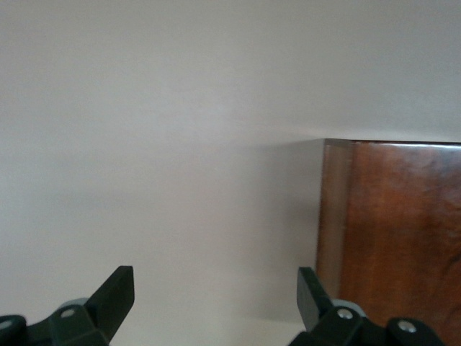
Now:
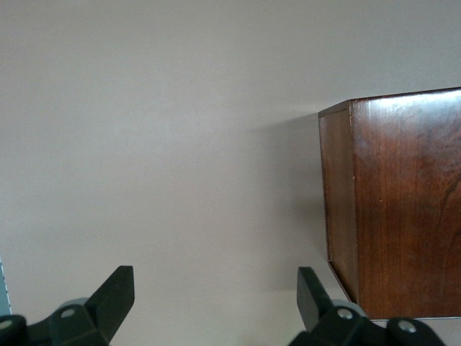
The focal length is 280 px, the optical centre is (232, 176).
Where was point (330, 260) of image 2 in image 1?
hidden
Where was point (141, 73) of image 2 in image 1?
[144, 72]
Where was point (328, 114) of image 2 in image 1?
[333, 144]
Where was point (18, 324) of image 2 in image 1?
on the gripper
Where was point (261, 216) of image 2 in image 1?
[249, 238]
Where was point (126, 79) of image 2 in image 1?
[128, 77]
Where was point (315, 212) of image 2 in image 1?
[306, 243]
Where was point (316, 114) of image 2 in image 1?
[322, 140]
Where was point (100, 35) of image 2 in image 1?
[107, 27]
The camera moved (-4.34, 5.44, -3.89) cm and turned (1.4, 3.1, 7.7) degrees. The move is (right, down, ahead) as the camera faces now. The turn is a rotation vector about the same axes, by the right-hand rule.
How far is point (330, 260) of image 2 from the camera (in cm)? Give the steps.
Same point in image 1: hidden, so can't triangulate
Depth ≈ 62.3 cm
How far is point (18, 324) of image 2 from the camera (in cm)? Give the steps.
Same point in image 1: it moves with the camera, so can't triangulate
Depth ≈ 10.3 cm
